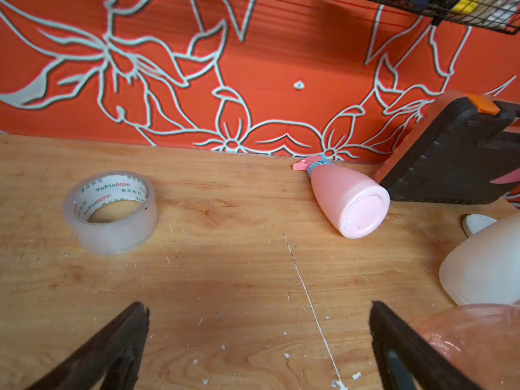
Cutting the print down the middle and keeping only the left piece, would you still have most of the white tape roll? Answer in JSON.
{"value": "yes"}
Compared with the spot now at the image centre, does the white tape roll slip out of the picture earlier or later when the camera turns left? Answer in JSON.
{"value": "later"}
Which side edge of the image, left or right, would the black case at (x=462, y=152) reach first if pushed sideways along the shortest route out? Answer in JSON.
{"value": "right"}
